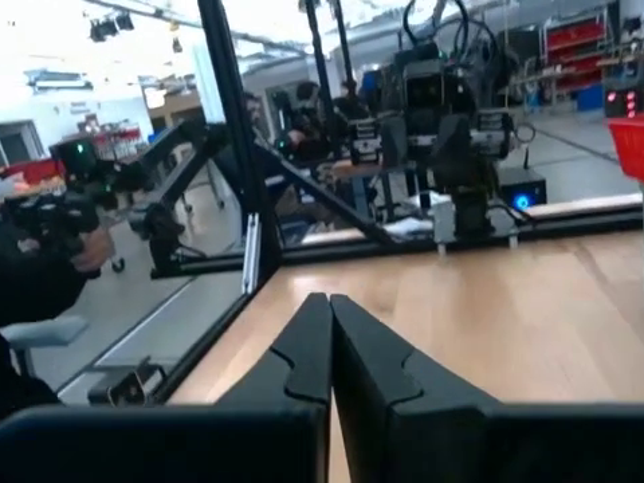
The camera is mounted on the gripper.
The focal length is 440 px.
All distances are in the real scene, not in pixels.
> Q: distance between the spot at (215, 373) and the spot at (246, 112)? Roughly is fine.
455 mm
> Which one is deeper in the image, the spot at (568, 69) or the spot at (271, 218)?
the spot at (568, 69)
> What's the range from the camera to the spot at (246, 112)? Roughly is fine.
754 mm
